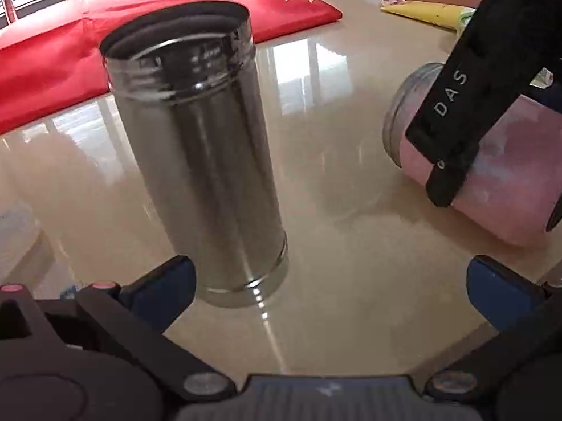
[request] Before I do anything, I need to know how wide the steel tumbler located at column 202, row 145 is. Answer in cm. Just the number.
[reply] 5.9
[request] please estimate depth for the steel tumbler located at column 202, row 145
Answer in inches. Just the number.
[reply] 6.5
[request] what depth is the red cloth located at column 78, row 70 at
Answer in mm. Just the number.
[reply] 470
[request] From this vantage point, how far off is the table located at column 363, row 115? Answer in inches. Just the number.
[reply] 14.9
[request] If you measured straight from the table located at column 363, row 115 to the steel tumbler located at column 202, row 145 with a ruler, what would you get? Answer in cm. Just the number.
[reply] 22.9
